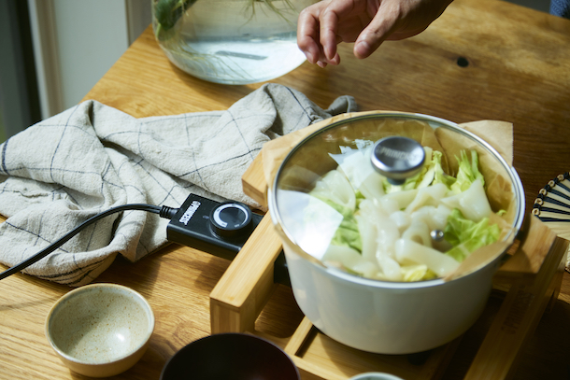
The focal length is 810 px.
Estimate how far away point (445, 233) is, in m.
0.679
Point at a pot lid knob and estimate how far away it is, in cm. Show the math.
Position in the image: (397, 158)
Edge pixels: (371, 157), (424, 159)
Size in pixels = √((424 − 371)² + (159 − 157)²) = 53 px
Physical size ≈ 4.3 cm
Distance = focal length × physical size / size in pixels = 810 × 4.3 / 53 = 65.7 cm
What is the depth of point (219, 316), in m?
0.775
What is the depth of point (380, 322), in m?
0.680
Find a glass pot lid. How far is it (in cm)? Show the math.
Position in the image: (400, 203)
Edge pixels: (269, 197), (523, 197)
Size in pixels = 523 − 269 = 254 px
Physical size ≈ 22.1 cm
Distance = focal length × physical size / size in pixels = 810 × 22.1 / 254 = 70.5 cm
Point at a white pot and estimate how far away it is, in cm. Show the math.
Position in the image: (386, 299)
Edge pixels: (291, 280), (487, 295)
Size in pixels = √((487 − 291)² + (295 − 280)²) = 197 px
Physical size ≈ 16.6 cm
Distance = focal length × physical size / size in pixels = 810 × 16.6 / 197 = 68.3 cm
